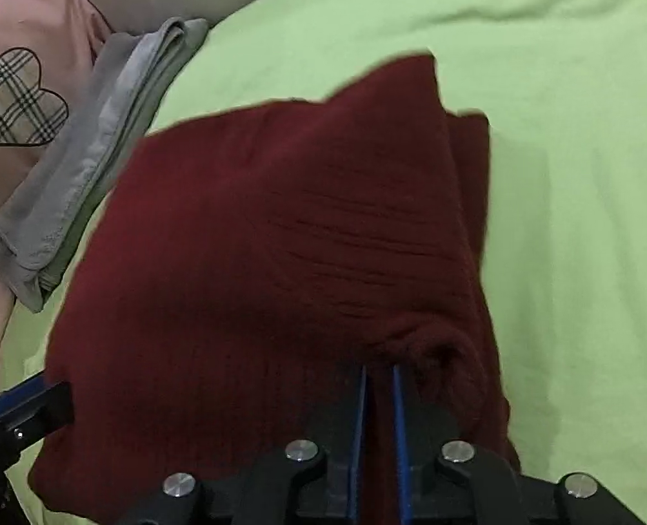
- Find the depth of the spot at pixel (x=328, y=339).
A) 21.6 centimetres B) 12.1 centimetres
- B
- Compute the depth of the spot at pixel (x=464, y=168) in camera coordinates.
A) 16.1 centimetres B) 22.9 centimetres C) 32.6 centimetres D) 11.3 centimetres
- A
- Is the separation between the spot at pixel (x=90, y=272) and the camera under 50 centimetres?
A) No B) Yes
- B
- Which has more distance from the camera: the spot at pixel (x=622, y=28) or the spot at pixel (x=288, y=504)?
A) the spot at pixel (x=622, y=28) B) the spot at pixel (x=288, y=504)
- A
